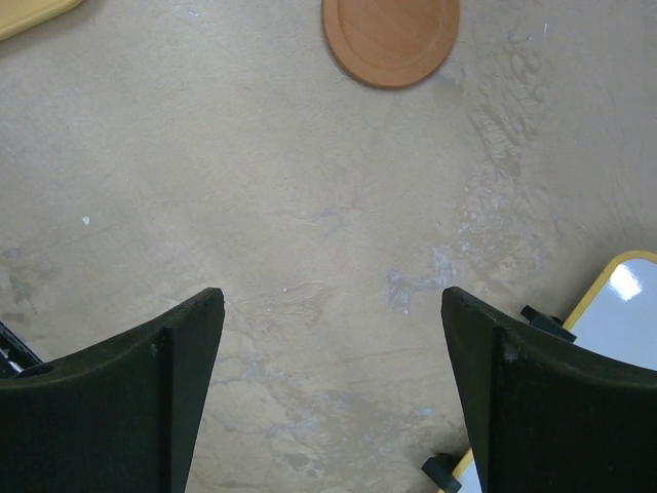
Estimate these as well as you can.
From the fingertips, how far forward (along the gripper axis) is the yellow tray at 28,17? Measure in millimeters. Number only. 176
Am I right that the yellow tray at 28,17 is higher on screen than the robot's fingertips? yes
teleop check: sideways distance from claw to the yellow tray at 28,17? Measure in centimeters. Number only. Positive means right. -18.1
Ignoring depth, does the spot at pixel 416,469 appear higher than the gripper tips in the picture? no
